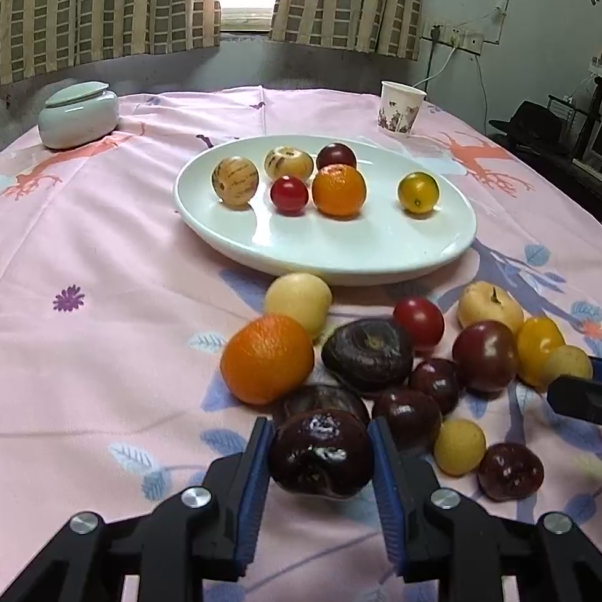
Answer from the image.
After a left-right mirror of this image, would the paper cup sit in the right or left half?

left

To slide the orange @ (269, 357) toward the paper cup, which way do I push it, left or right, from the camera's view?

right

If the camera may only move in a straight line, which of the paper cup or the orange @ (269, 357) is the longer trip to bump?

the paper cup

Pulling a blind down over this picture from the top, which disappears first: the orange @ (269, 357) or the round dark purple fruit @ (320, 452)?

the orange

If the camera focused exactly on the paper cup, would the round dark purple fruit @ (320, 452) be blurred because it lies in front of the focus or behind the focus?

in front of the focus

